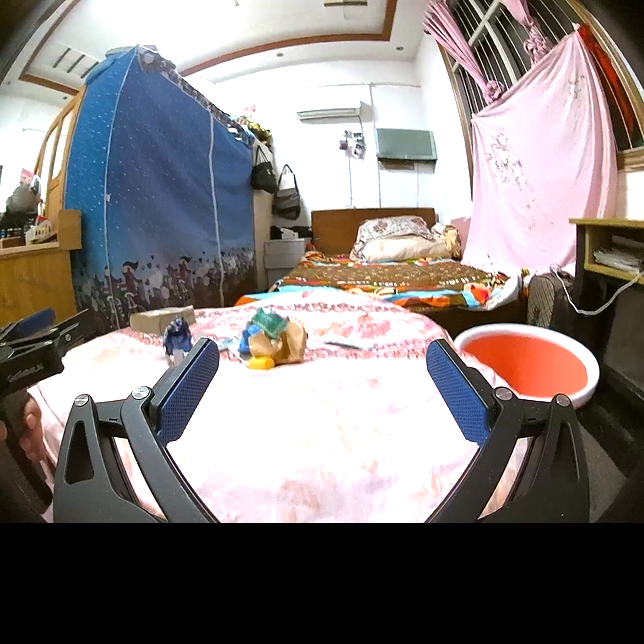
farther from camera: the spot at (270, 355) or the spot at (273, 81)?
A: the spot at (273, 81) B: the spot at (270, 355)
A

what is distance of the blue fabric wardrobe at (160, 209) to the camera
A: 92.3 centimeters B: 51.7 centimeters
A

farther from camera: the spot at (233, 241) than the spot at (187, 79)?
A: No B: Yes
B

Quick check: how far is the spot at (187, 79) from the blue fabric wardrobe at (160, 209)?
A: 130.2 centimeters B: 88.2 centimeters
B

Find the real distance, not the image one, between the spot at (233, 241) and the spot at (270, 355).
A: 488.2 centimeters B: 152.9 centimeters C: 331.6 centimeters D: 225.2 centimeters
B

